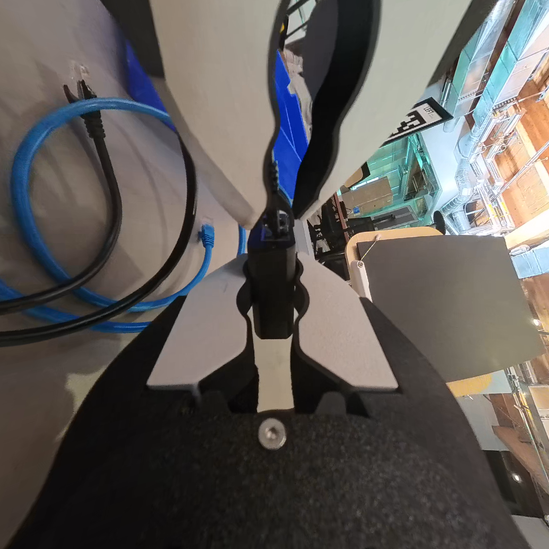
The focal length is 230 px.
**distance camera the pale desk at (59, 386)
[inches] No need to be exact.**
Around 5 in.

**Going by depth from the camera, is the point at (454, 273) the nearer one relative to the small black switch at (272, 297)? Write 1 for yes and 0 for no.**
0

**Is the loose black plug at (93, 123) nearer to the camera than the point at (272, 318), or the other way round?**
The point at (272, 318) is closer to the camera.

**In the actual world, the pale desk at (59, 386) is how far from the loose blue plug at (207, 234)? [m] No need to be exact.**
approx 0.16 m

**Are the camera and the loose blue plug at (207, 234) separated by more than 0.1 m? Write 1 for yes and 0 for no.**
1

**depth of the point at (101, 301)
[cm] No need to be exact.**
It's 14 cm away.

